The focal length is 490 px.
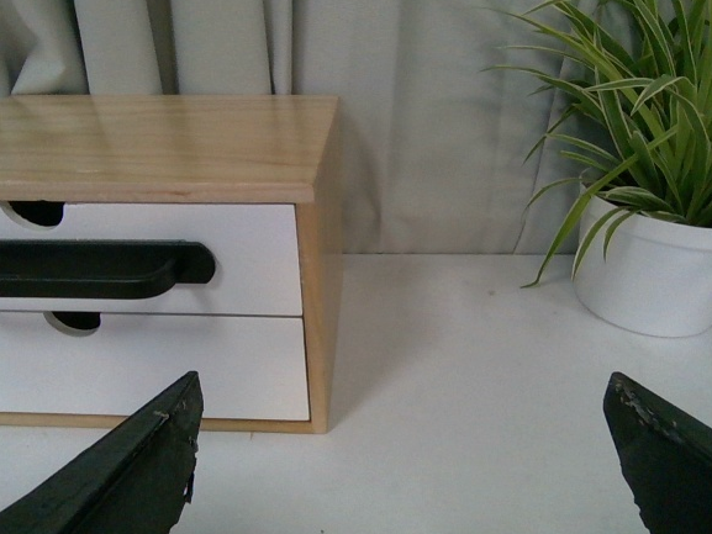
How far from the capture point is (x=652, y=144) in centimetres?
44.3

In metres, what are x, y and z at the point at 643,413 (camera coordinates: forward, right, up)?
(0.087, 0.051, -0.026)

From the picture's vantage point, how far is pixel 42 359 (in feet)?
1.150

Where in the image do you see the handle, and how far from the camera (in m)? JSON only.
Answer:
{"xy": [83, 269], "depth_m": 0.285}

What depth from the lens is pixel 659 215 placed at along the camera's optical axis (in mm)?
443

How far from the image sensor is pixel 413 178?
0.586 meters

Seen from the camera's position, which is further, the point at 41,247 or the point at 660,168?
the point at 660,168

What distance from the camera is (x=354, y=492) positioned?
1.127 feet

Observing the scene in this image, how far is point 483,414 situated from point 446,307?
0.514ft

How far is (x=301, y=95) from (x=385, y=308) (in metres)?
0.245

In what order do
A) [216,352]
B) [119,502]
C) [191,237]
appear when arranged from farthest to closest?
[216,352]
[191,237]
[119,502]

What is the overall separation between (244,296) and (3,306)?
16.4cm

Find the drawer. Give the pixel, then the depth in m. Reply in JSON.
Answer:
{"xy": [256, 262], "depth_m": 0.301}

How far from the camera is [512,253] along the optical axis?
64.3 centimetres

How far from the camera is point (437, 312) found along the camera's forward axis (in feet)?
1.757

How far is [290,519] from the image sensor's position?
32.5cm

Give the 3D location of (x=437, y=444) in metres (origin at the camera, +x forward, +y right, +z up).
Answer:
(0.381, 0.063, -0.139)

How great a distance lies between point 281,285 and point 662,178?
38.4 centimetres

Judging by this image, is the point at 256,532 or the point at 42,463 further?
the point at 42,463
